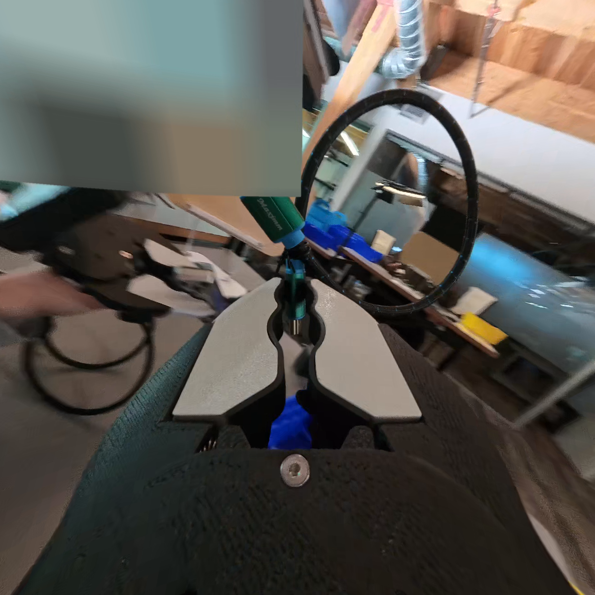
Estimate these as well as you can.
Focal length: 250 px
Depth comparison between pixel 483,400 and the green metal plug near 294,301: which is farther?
pixel 483,400
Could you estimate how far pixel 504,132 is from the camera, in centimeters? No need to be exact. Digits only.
307
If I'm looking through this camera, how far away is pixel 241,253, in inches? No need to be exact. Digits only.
107
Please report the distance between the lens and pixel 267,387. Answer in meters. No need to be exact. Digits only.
0.07
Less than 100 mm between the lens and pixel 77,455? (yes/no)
No.
